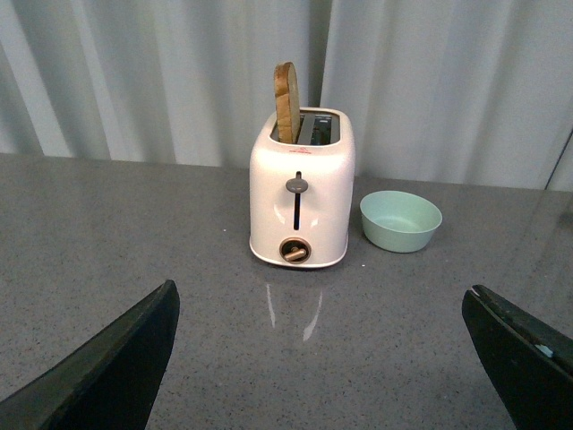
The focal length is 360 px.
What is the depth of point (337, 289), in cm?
45.2
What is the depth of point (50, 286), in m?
0.45
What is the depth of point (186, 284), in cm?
45.2
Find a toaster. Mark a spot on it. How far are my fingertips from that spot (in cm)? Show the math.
Where the fingertips would meet: at (317, 295), depth ≈ 10.2 cm
Toaster: at (301, 181), depth ≈ 38.4 cm
Forward = object depth - fingertip depth = 38.4 - 10.2 = 28.2 cm
Right of the fingertips ≈ 0.7 cm
Down from the fingertips ≈ -6.3 cm
Total distance = √(forward² + right² + down²) = √(28.2² + 0.7² + (-6.3)²) = 28.9 cm
